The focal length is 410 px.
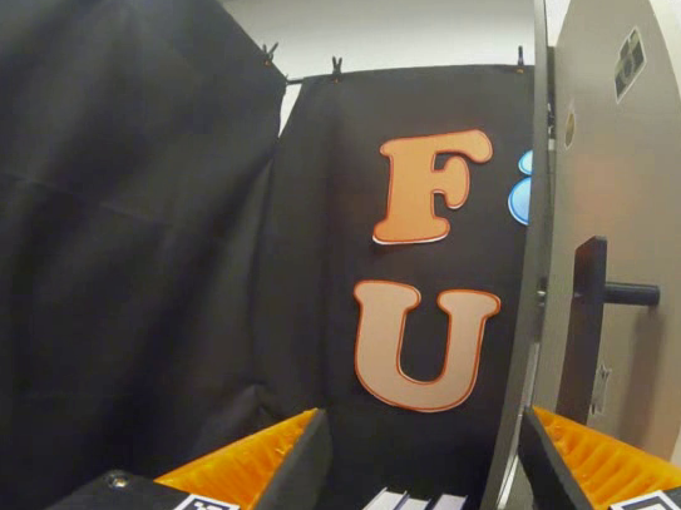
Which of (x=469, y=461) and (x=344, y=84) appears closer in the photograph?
(x=469, y=461)

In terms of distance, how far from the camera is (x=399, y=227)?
93.4 centimetres

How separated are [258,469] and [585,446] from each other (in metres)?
0.106

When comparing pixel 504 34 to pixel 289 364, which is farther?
pixel 504 34

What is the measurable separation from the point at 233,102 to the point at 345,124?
13.24 inches

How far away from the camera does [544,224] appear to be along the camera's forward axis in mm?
362

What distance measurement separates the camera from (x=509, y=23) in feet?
4.852

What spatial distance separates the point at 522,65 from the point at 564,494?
111.6cm

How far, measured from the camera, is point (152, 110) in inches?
26.40

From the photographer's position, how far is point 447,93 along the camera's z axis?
3.183 feet

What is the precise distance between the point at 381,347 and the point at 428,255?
26.4 cm

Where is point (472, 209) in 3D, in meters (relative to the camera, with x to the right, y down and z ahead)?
(0.294, -0.115, 0.860)

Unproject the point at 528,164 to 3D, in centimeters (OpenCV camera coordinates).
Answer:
(42.4, -23.4, 81.9)

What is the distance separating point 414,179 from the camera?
3.102 ft

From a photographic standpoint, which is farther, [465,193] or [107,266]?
[465,193]

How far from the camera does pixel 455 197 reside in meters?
0.885

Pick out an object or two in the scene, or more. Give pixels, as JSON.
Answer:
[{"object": "black handle", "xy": [591, 325]}]

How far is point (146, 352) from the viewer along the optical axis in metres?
0.672
